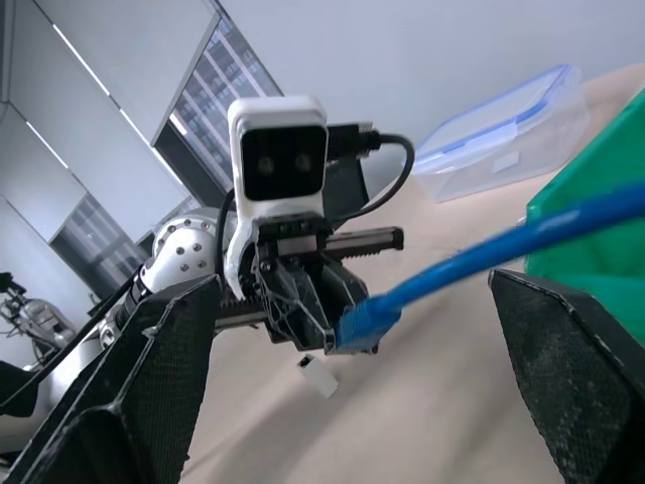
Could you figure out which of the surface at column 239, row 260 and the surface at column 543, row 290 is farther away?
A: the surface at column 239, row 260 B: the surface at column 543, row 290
A
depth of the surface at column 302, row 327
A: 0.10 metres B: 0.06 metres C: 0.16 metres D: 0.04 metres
C
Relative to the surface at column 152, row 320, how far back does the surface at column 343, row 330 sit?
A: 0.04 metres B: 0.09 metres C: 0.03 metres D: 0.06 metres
A
